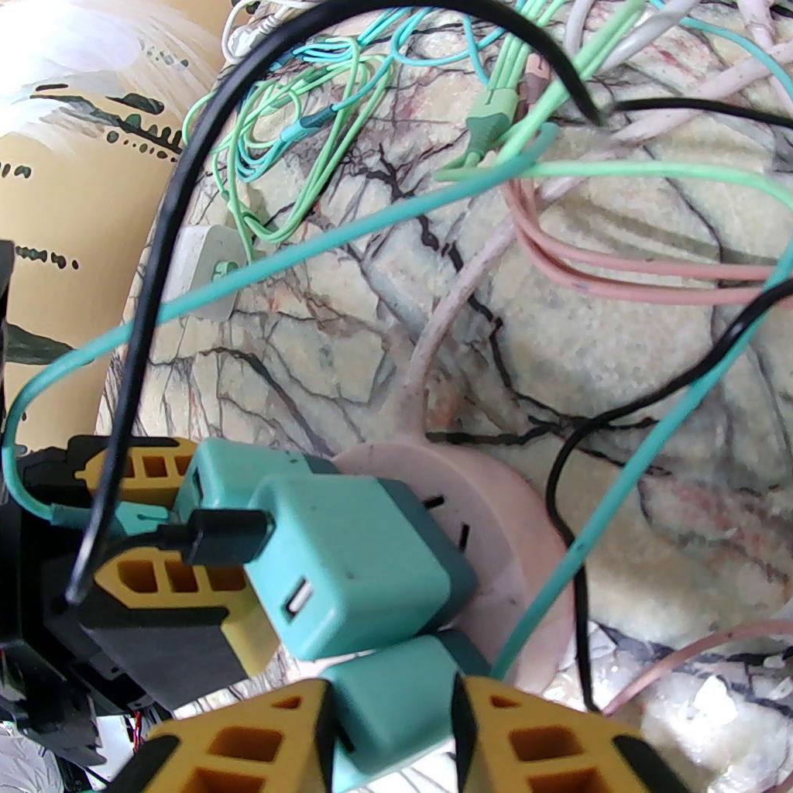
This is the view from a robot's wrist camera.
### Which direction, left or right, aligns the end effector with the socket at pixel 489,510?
right

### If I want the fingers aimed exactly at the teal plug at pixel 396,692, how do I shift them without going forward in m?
0.003 m to the left, 0.010 m down

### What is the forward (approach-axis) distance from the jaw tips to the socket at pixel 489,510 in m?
0.042 m

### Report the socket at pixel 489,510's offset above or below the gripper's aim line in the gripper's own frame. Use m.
0.003 m up

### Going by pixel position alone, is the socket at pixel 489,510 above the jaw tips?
yes

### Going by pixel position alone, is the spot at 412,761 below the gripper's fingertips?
yes

